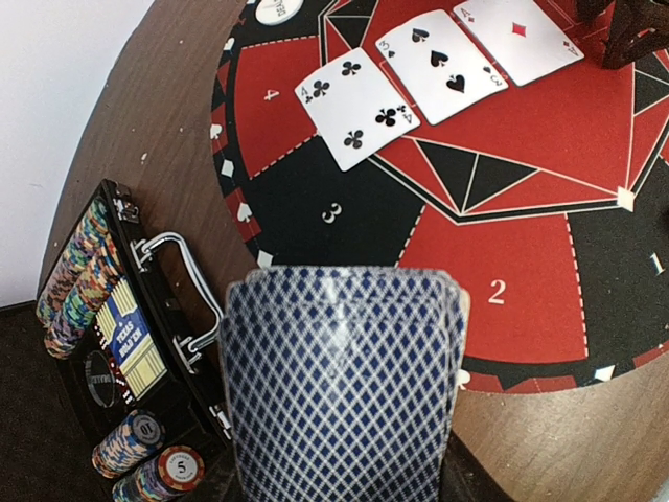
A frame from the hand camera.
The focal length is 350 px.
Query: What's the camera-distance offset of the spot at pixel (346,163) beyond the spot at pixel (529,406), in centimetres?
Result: Around 4.6 centimetres
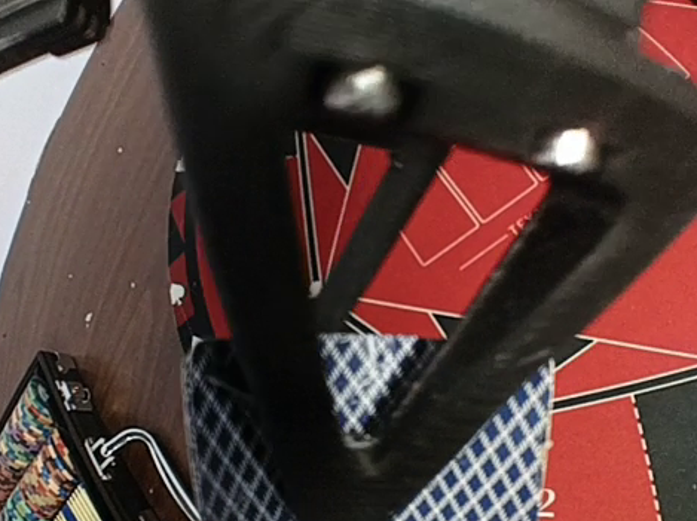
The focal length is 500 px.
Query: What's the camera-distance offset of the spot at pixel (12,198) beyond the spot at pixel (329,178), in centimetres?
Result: Around 14.2 centimetres
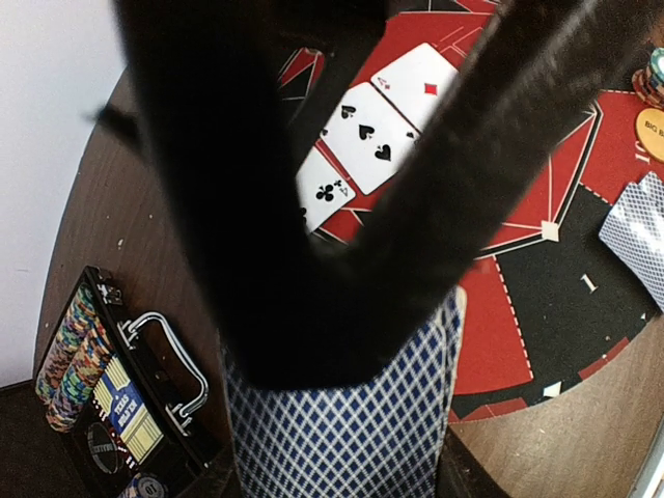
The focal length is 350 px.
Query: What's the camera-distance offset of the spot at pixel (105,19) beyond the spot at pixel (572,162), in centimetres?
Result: Around 13.5 centimetres
